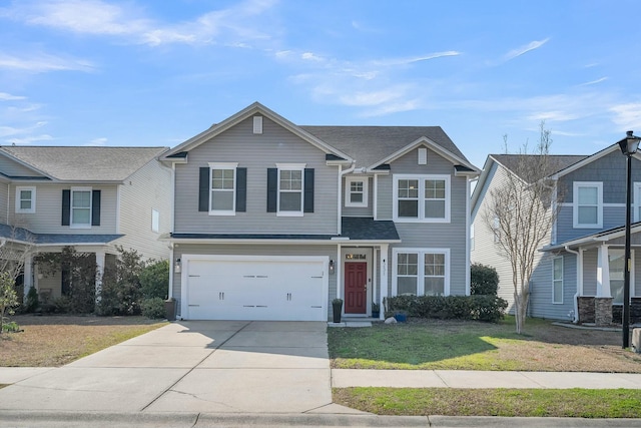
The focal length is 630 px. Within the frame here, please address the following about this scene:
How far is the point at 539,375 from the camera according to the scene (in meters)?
12.2

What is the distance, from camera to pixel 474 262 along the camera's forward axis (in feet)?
110

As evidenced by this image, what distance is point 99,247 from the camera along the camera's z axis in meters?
25.4

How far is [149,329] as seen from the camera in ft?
61.9

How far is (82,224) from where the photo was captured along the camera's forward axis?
1058 inches

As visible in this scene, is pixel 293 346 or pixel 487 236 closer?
pixel 293 346

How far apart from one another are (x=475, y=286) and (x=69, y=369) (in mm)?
17966

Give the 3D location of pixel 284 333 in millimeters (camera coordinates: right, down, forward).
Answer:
(-1013, 3396, 18031)

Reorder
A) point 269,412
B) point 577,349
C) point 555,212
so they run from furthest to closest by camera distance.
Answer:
point 555,212 → point 577,349 → point 269,412

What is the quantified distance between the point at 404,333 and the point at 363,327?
208 cm

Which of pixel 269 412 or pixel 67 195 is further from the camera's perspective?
pixel 67 195

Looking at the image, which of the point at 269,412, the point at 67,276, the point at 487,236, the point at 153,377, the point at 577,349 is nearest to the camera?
the point at 269,412

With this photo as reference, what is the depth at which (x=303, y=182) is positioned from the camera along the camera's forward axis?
71.8 ft

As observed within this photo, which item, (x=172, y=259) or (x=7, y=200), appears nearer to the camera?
(x=172, y=259)

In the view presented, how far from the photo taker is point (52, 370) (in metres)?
12.3

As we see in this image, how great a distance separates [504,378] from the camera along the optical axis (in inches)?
464

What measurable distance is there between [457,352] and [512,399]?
190 inches

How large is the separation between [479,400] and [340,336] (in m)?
7.83

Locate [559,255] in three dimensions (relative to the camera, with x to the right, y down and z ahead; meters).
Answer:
(9.26, 1.59, 24.53)

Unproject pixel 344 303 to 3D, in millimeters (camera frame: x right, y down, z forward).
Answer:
(854, 3235, 22969)

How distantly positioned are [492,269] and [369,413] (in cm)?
1935

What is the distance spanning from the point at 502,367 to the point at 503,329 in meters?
6.39

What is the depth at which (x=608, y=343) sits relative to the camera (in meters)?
16.8
